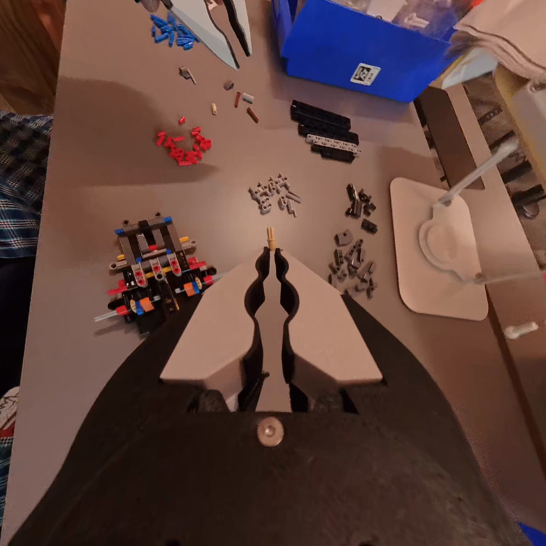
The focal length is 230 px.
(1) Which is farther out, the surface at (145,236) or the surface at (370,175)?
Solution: the surface at (370,175)
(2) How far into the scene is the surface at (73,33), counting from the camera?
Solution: 29.7 centimeters
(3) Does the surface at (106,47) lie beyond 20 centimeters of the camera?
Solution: yes
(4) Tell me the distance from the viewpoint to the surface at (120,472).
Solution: 4.3 centimeters
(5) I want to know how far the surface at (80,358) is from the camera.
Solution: 20.9 centimeters
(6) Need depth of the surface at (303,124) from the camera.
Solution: 35.7 centimeters
